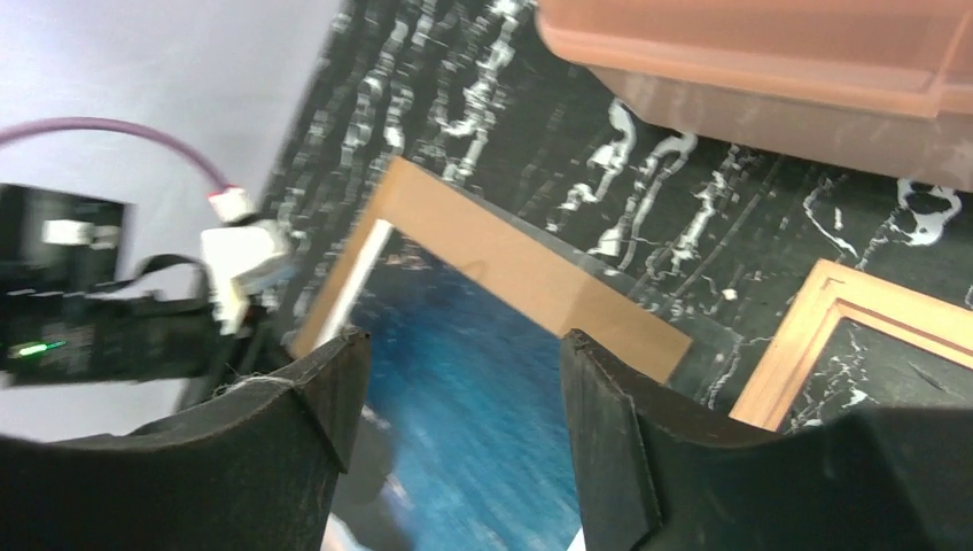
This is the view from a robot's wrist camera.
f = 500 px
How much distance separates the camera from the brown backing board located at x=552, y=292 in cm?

Approx. 34.0 cm.

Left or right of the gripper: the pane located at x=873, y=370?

Right.

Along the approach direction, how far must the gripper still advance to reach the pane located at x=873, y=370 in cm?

Approx. 3.3 cm.

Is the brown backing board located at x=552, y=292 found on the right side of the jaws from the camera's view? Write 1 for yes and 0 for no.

1

